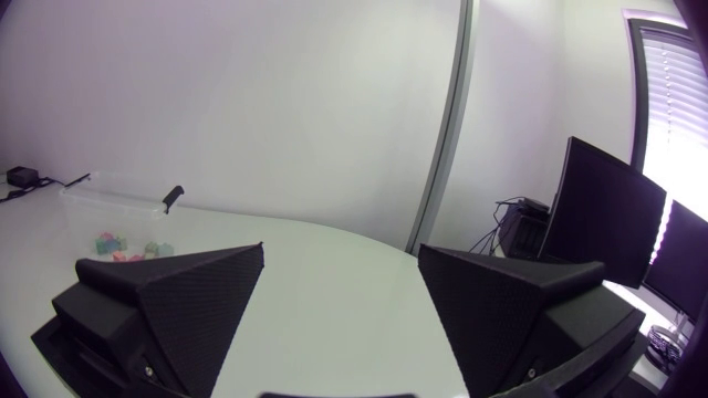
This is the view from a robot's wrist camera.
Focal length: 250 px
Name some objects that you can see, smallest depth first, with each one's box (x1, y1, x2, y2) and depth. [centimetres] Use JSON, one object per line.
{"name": "small colored block", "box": [157, 243, 174, 258], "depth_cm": 41.2}
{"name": "black electronic device", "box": [499, 198, 549, 260], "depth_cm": 84.2}

